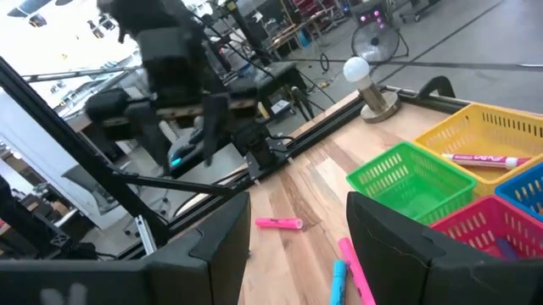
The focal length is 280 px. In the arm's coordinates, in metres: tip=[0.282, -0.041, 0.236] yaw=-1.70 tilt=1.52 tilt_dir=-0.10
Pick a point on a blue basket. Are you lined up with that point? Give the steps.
Blue basket: pixel (521, 190)
Going straight down, the gripper lands: below the picture
Offset right in the picture ≈ 0.174 m
Offset up in the picture ≈ 0.153 m
Picture right, in the arm's axes = (cos(yaw), sin(yaw)) = (cos(-1.70), sin(-1.70)) = (-0.129, -0.992)
Picture up, in the arm's axes = (-sin(yaw), cos(yaw)) = (0.992, -0.129)
Move = offset right * picture right + offset up * picture up = 0.174 * (-0.129, -0.992) + 0.153 * (0.992, -0.129) = (0.129, -0.192) m
New position = tip + move = (0.282, -0.041) + (0.129, -0.192) = (0.411, -0.233) m
Length of the move = sqrt(0.129^2 + (-0.192)^2) = 0.231 m
Lined up (within 0.02 m)? 0.231 >= 0.02, so no
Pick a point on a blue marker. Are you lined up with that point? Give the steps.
Blue marker: pixel (340, 265)
Going straight down, the gripper lands: below the picture
Offset right in the picture ≈ -0.039 m
Offset up in the picture ≈ 0.185 m
Picture right, in the arm's axes = (cos(yaw), sin(yaw)) = (cos(-1.70), sin(-1.70)) = (-0.129, -0.992)
Picture up, in the arm's axes = (-sin(yaw), cos(yaw)) = (0.992, -0.129)
Move = offset right * picture right + offset up * picture up = -0.039 * (-0.129, -0.992) + 0.185 * (0.992, -0.129) = (0.189, 0.015) m
New position = tip + move = (0.282, -0.041) + (0.189, 0.015) = (0.471, -0.026) m
Length of the move = sqrt(0.189^2 + 0.015^2) = 0.190 m
Lined up (within 0.02 m)? 0.190 >= 0.02, so no
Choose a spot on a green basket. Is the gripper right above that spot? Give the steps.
Green basket: pixel (408, 179)
Going straight down, the gripper lands: below the picture
Offset right in the picture ≈ 0.107 m
Offset up in the picture ≈ 0.298 m
Picture right, in the arm's axes = (cos(yaw), sin(yaw)) = (cos(-1.70), sin(-1.70)) = (-0.129, -0.992)
Picture up, in the arm's axes = (-sin(yaw), cos(yaw)) = (0.992, -0.129)
Move = offset right * picture right + offset up * picture up = 0.107 * (-0.129, -0.992) + 0.298 * (0.992, -0.129) = (0.282, -0.145) m
New position = tip + move = (0.282, -0.041) + (0.282, -0.145) = (0.564, -0.186) m
Length of the move = sqrt(0.282^2 + (-0.145)^2) = 0.317 m
Lined up (within 0.02 m)? 0.317 >= 0.02, so no
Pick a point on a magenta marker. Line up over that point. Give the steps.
Magenta marker: pixel (489, 161)
Going straight down, the gripper lands: below the picture
Offset right in the picture ≈ 0.200 m
Offset up in the picture ≈ 0.243 m
Picture right, in the arm's axes = (cos(yaw), sin(yaw)) = (cos(-1.70), sin(-1.70)) = (-0.129, -0.992)
Picture up, in the arm's axes = (-sin(yaw), cos(yaw)) = (0.992, -0.129)
Move = offset right * picture right + offset up * picture up = 0.200 * (-0.129, -0.992) + 0.243 * (0.992, -0.129) = (0.215, -0.230) m
New position = tip + move = (0.282, -0.041) + (0.215, -0.230) = (0.497, -0.271) m
Length of the move = sqrt(0.215^2 + (-0.230)^2) = 0.315 m
Lined up before the move (within 0.02 m)? 0.315 >= 0.02, so no
